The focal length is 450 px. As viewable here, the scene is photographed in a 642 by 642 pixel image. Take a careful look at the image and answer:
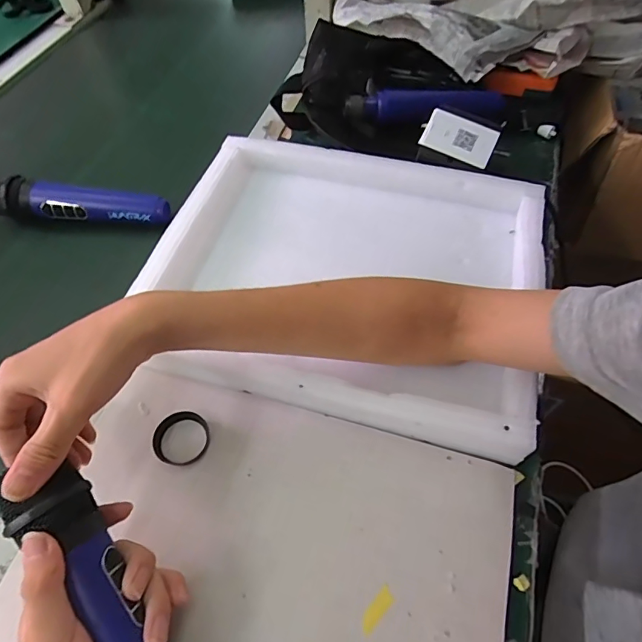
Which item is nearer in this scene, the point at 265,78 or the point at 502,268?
the point at 502,268

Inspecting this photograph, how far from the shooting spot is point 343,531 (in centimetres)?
34.0

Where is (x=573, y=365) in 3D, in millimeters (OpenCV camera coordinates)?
(166, 29, 296)

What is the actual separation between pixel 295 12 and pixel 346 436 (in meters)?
0.87

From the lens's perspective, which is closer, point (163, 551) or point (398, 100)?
point (163, 551)

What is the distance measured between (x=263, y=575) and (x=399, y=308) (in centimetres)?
21.6

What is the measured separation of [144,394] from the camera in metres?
0.40

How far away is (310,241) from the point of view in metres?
0.48

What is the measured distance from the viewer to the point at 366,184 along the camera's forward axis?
506 millimetres

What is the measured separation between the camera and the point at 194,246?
44.8 centimetres

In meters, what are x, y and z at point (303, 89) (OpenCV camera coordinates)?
(-0.022, -0.290, 0.566)

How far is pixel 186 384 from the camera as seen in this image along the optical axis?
1.304ft

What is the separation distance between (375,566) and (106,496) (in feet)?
0.70

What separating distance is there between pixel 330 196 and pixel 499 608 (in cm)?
40.5

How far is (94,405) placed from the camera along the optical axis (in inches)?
10.76

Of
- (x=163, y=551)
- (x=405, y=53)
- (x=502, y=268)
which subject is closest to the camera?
(x=163, y=551)

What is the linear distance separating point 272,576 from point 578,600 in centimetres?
25.5

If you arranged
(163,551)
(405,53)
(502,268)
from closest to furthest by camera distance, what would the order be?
(163,551) < (502,268) < (405,53)

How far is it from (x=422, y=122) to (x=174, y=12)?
25.91 inches

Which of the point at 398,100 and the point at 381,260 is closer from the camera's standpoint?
the point at 381,260

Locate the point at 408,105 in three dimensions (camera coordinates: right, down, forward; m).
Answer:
(0.106, -0.259, 0.544)

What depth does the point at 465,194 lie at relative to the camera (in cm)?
48.9

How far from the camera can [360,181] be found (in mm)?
507
